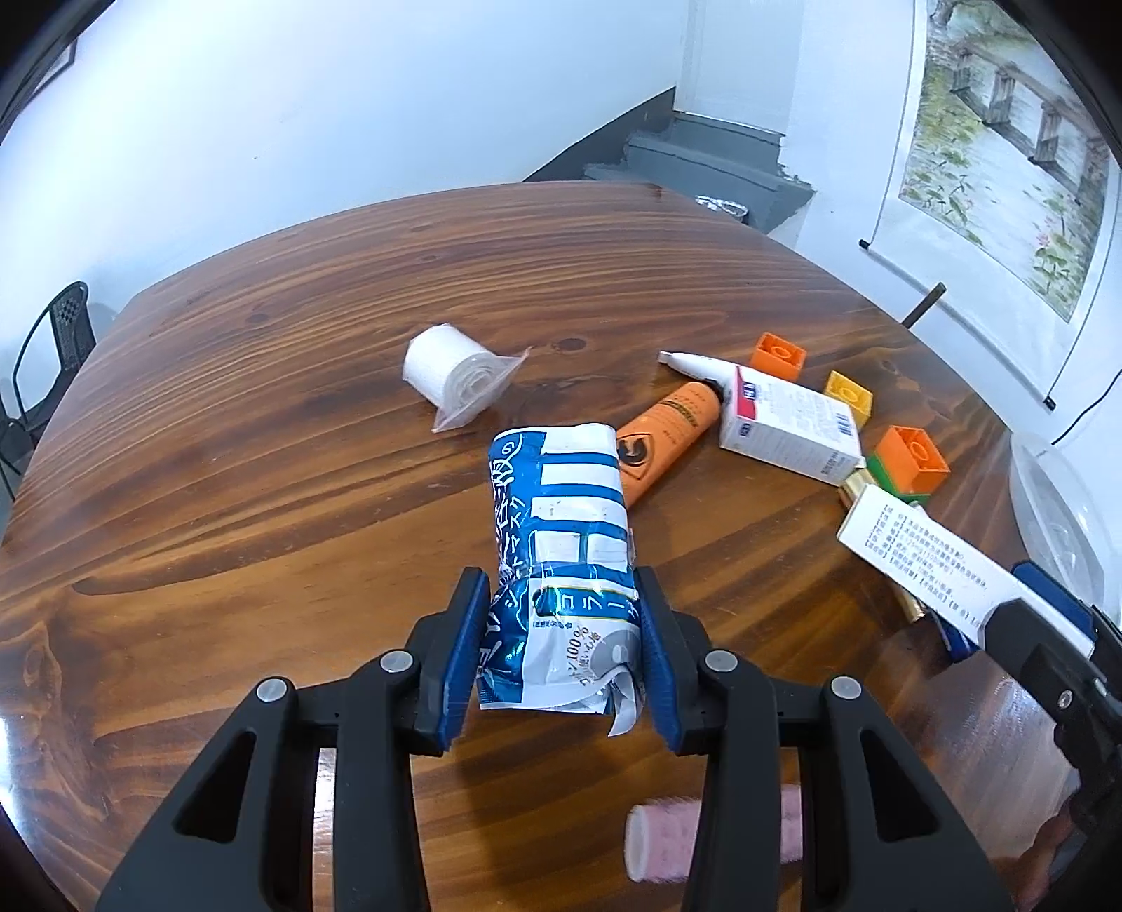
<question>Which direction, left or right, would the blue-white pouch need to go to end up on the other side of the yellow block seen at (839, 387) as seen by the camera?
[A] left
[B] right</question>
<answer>[B]</answer>
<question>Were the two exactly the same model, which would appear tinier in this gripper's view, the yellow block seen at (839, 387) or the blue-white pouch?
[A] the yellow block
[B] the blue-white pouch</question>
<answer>[A]</answer>
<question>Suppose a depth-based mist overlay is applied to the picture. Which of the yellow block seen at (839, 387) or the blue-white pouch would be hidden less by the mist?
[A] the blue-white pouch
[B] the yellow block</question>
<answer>[A]</answer>
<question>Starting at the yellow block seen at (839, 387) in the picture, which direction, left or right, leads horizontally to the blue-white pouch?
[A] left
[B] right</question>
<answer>[A]</answer>
